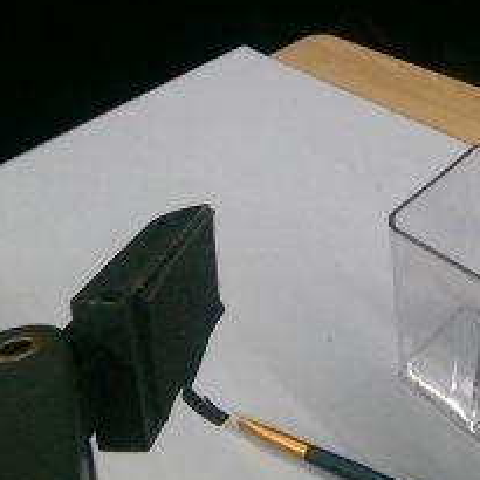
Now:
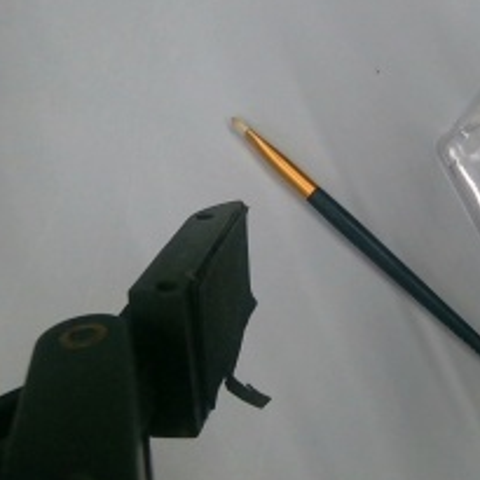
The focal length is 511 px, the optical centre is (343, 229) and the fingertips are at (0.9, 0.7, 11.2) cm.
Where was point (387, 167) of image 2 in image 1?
[363, 407]
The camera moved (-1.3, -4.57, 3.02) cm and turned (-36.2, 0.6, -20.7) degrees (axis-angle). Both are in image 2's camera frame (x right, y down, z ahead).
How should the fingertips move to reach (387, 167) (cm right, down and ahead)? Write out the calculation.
Match in image 1: (363, 407)
Lens distortion: small
Corrected for the turn = (363, 407) rotated by (36.2, -0.6, 20.7) degrees = (353, 75)
Disparity in y = 75 - 167 = -92 px
Pixels from centre = 75 - 229 = -154 px
Depth = (focal length * move down - pixels from centre * move ahead) / disparity = (511 * (-4.57) - (-154) * 3.02) / (-92) = (-2335.27 - (-465.08)) / (-92) = -1870.19 / (-92) = 20.3 cm
Right of the camera = (x - centre x) * depth / focal length = (387 - 343) * 20.3 / 511 = 1.7 cm
Down from the camera = (y - centre y) * depth / focal length = (167 - 229) * 20.3 / 511 = -2.5 cm
Offset = (right, down, depth) - fingertips = (1.7, -2.5, 20.3) - (0.9, 0.7, 11.2) = (0.8, -3.2, 9.1) cm
Between the fingers? no
